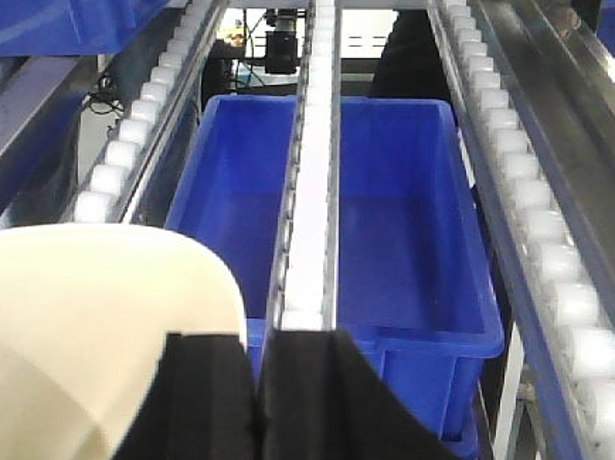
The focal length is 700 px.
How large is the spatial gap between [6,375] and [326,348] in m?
0.206

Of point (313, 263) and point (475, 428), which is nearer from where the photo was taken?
point (313, 263)

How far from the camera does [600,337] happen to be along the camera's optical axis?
0.381 meters

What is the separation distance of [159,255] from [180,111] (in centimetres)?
41.4

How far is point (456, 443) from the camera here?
2.390ft

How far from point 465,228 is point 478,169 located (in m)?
0.283

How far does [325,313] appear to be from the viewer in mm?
385

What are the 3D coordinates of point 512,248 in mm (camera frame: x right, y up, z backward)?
(132, -11, -470)

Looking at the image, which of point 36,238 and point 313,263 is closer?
point 36,238

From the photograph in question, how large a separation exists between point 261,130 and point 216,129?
6.7 cm

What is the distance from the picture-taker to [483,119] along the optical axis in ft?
1.894

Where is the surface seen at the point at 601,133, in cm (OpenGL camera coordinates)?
(21.8, 7.3, -54.3)

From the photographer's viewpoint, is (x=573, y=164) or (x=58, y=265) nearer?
(x=58, y=265)

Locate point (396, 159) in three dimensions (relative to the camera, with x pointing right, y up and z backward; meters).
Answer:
(0.129, 0.104, -1.033)

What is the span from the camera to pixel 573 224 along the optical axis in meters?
0.469

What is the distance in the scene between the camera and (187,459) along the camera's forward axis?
0.083 metres

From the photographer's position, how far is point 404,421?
89 mm

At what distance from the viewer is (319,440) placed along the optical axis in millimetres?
88

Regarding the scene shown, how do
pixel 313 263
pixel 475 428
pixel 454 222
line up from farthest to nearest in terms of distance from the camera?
1. pixel 454 222
2. pixel 475 428
3. pixel 313 263

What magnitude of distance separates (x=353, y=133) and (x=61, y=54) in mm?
527

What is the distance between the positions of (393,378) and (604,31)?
1.988 feet

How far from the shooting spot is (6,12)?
21.73 inches

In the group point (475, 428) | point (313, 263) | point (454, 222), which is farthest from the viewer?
point (454, 222)
